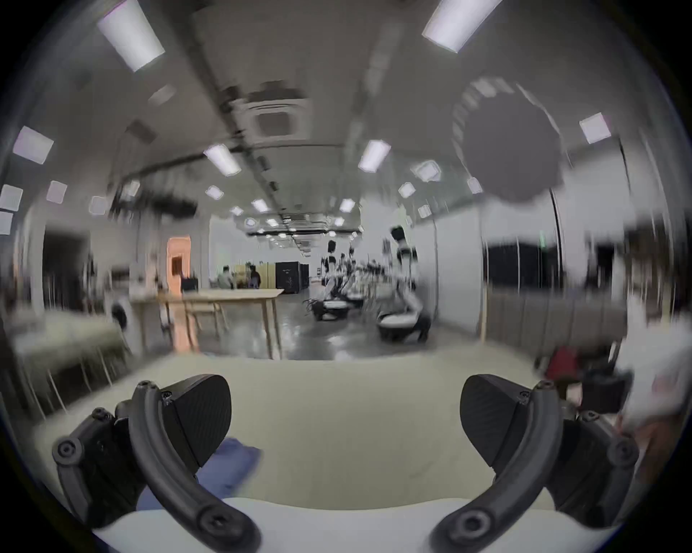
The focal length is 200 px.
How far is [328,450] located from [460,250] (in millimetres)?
3214

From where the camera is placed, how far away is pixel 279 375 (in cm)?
85.9

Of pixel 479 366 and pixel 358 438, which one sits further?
pixel 479 366

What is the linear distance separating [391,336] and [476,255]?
170.0 centimetres

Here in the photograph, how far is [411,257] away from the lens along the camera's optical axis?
2.66 meters

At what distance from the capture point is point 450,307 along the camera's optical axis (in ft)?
9.96

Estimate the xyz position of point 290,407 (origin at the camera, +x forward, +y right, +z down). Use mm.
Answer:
(618, -200, 467)

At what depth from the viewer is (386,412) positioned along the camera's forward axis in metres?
0.63

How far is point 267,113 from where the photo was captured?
2.30 m

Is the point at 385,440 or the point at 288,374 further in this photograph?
the point at 288,374

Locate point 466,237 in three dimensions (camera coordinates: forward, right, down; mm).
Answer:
(2756, 1844, -604)

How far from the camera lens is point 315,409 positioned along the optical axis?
0.63 m

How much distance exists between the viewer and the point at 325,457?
0.40 meters

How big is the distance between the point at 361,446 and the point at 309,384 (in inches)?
16.44

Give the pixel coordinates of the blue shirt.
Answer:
(229, 471)

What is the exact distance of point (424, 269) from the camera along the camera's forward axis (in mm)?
3762

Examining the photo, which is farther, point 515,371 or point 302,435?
point 515,371

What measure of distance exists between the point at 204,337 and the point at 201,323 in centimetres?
79.8
